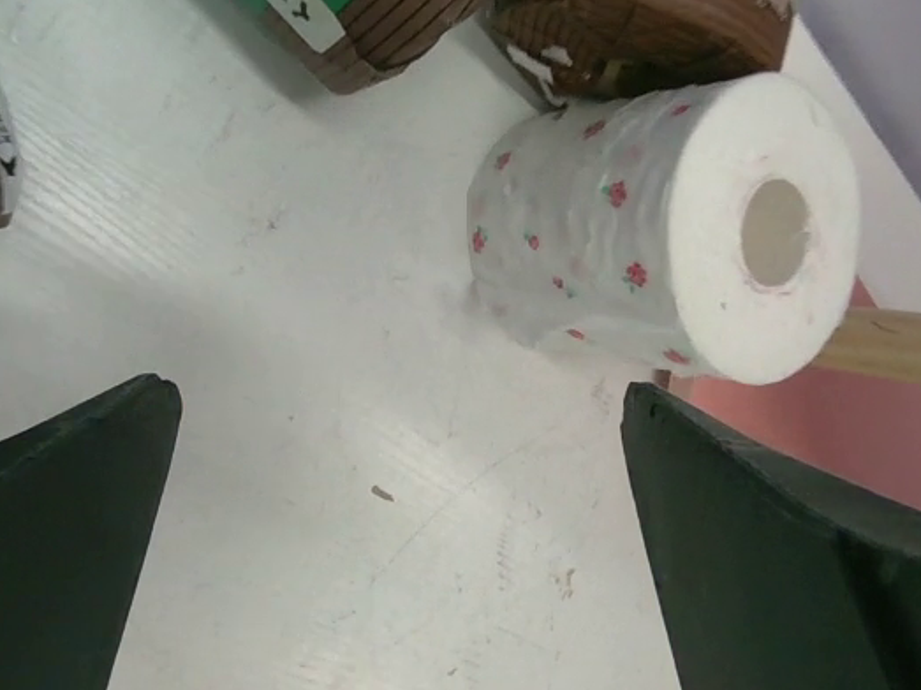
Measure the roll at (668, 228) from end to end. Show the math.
True span ≈ 15.2 cm
Opposite edges: (469, 228), (858, 228)
Span in the image = 858 − 469 = 389 px
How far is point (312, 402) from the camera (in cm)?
30.8
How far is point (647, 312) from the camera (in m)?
0.258
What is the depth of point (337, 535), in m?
0.319
